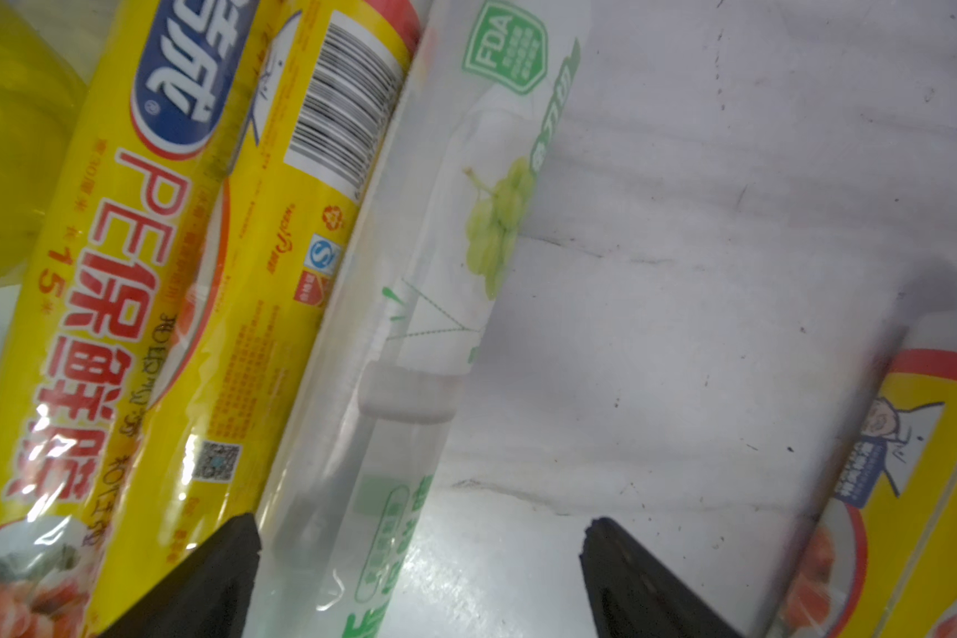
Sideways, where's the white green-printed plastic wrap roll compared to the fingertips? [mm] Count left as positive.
5
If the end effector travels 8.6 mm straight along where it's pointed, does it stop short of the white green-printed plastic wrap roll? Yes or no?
yes
